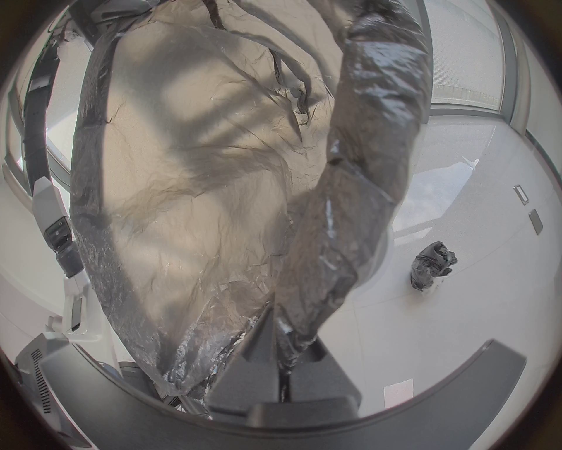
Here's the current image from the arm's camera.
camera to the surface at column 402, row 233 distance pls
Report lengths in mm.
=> 407 mm
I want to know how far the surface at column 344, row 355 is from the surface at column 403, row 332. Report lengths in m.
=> 0.171 m
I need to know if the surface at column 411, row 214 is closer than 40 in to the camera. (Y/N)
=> Y
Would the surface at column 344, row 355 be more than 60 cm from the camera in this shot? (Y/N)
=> N
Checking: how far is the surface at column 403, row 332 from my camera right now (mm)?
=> 279 mm
